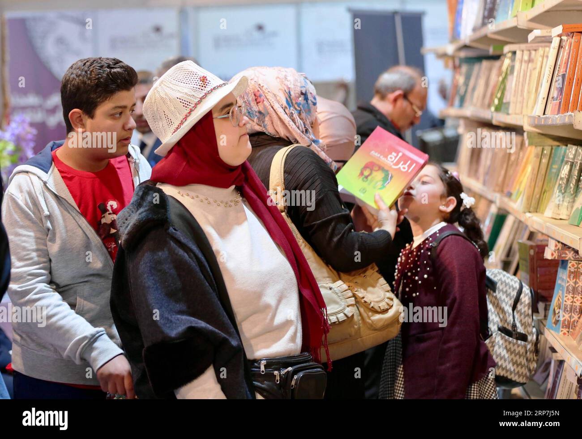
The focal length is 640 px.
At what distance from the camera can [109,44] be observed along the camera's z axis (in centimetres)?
751

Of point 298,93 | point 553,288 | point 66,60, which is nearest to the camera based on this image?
point 298,93

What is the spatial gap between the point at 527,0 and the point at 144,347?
250cm

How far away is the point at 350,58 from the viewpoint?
849 centimetres

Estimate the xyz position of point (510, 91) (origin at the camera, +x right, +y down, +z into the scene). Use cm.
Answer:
(120, -70, 351)

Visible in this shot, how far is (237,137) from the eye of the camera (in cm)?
183

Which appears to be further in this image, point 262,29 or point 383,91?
point 262,29

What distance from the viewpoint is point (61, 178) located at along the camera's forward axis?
6.74 ft

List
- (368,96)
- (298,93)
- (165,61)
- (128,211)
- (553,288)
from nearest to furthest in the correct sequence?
(128,211) < (298,93) < (553,288) < (165,61) < (368,96)

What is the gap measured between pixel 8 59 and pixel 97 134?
6305 mm

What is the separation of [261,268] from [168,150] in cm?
43

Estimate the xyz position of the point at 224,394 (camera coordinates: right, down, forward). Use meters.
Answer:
(-0.18, 0.47, 1.73)

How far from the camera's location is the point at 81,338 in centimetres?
190

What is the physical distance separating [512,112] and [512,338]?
133 centimetres

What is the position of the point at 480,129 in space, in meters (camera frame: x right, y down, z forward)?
(1.33, -0.63, 4.51)

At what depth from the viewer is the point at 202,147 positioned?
1.80 m

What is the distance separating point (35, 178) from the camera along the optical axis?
6.60 ft

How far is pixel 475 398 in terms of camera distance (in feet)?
8.30

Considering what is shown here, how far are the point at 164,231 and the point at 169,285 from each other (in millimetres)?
143

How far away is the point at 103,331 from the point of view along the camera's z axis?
1.95 m

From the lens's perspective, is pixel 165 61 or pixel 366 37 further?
pixel 366 37

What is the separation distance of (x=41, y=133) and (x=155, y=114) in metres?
6.00

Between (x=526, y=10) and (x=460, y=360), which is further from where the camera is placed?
(x=526, y=10)
